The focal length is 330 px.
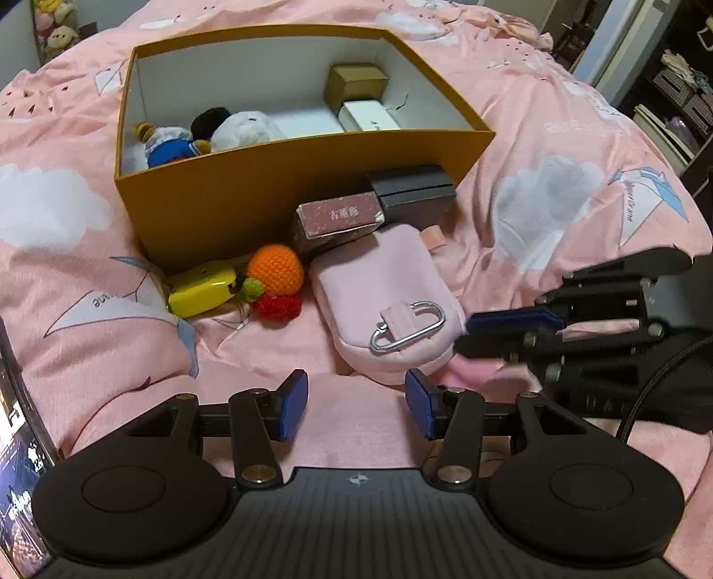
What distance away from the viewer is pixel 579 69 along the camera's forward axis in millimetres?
2228

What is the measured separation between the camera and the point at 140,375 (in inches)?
5.24

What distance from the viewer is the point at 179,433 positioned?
0.069 m

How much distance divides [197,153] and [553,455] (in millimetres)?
276

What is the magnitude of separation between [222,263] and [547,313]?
216 millimetres

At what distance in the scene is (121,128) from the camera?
15.3cm

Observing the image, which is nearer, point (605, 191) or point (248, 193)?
point (248, 193)

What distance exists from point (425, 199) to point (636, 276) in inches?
6.22

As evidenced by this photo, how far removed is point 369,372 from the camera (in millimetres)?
187

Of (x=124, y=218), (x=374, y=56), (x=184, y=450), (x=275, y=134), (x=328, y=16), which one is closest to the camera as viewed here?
(x=184, y=450)

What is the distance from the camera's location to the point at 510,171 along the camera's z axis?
27.9cm

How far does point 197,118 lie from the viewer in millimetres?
220

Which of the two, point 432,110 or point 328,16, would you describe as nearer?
point 432,110

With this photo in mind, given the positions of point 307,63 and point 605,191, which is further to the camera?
point 307,63

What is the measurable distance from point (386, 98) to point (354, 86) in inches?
1.88

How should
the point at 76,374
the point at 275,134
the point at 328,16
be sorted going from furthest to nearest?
1. the point at 328,16
2. the point at 275,134
3. the point at 76,374

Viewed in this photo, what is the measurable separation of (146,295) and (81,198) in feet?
0.269

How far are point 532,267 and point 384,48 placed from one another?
306mm

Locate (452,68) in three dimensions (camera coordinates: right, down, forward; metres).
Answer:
(0.178, -0.431, 0.499)

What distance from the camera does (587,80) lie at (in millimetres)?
2147

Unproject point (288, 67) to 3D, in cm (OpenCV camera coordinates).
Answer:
(-7.9, -26.1, 30.7)

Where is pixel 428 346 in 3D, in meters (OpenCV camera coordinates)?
(0.038, 0.027, 0.178)

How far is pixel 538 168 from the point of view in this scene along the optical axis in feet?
0.882
